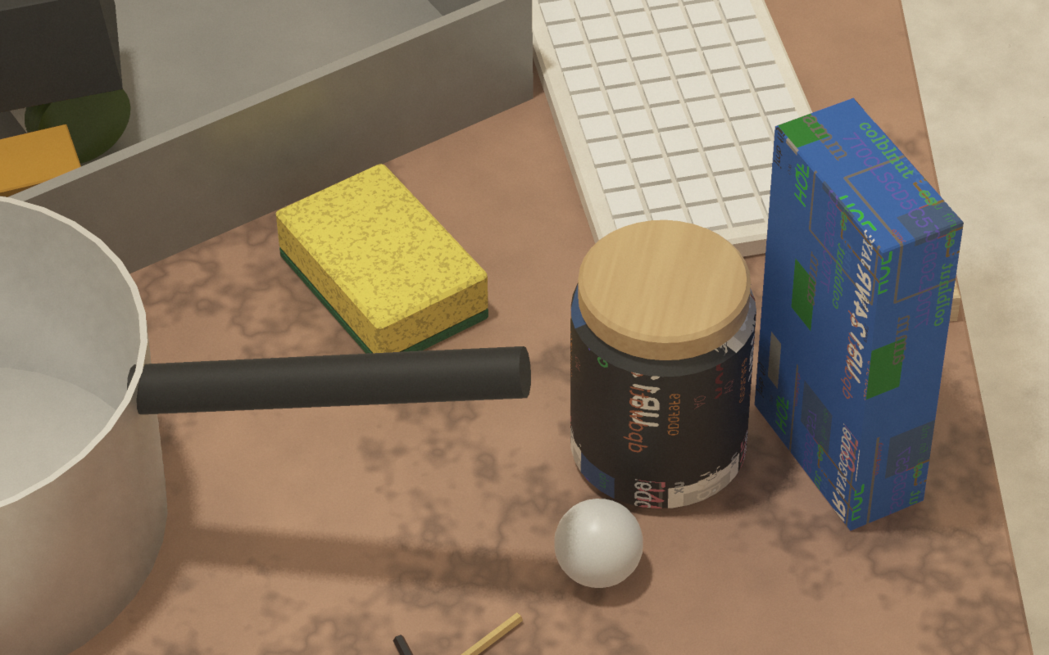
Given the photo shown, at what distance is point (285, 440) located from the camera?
1.329 m

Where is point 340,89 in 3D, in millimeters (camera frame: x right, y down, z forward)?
(-92, -119, 1407)

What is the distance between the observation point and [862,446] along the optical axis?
1245 mm

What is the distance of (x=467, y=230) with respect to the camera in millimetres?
1425

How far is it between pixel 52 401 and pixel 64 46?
18.0cm

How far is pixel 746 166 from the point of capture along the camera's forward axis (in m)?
1.435

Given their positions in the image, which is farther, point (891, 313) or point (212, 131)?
point (212, 131)

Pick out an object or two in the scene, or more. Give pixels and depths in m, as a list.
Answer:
- sponge (383,264): 1.365 m
- ball (598,543): 1.238 m

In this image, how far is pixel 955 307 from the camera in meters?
1.369

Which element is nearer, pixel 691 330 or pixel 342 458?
pixel 691 330

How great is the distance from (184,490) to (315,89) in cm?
22.0

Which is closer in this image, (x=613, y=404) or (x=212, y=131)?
(x=613, y=404)

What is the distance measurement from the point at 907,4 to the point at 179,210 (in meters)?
1.404

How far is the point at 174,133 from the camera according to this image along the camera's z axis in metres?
1.366

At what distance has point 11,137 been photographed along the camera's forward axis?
1.408 m

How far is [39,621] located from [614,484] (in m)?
0.266

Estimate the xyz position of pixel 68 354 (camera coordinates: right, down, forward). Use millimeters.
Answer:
(-216, 13, 1335)

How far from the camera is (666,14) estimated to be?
151.3 centimetres
